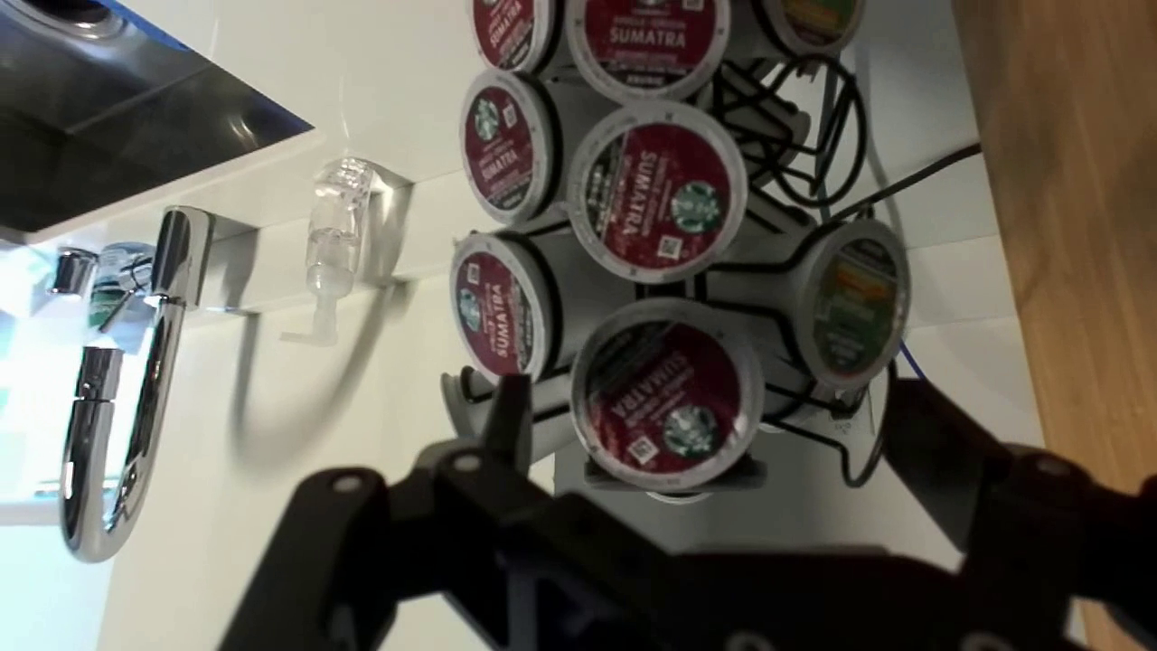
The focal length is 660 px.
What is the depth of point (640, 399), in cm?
16.9
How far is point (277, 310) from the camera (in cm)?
78.0
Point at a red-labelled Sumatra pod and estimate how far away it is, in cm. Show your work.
Pixel: (670, 401)
Endpoints: (647, 489), (688, 301)
Size in the image = sqrt((688 - 647)^2 + (489 - 301)^2) = 192 px
Real size ≈ 5.0 cm
Depth = focal length * real size / size in the image = 660 * 5.0 / 192 = 17.2 cm
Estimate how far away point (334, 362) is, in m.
0.721
